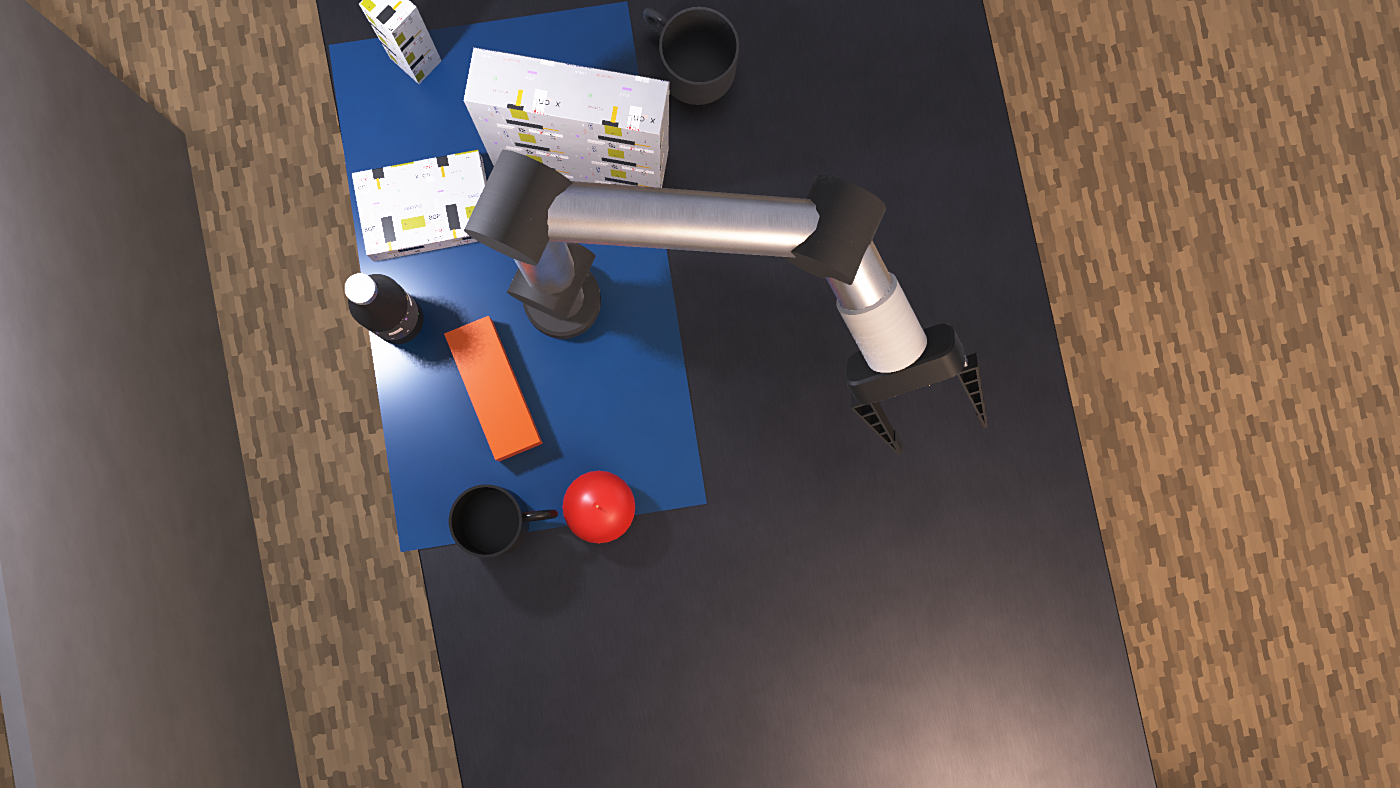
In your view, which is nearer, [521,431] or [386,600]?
[521,431]

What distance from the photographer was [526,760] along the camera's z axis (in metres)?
1.79

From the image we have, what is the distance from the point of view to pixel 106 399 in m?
1.93

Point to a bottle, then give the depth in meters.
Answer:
(384, 307), 1.663 meters

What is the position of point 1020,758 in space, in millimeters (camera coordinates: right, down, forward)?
(367, 417, 1809)

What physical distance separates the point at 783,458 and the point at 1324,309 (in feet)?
3.97

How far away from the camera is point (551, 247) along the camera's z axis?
1407 millimetres

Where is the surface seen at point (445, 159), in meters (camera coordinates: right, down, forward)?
(-0.291, -0.268, 1.806)

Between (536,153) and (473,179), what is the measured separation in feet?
0.35

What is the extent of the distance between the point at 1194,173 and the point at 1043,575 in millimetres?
1046

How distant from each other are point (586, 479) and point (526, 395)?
13.8 cm

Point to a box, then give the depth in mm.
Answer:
[418,204], 1801 mm

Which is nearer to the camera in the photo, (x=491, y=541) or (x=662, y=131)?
(x=662, y=131)

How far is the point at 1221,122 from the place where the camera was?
260.6 centimetres

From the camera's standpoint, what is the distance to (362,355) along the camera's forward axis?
253.8 cm

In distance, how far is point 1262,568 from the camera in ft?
8.34

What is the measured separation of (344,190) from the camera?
2.56 metres

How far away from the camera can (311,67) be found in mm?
2578

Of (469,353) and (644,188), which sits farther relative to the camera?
(469,353)
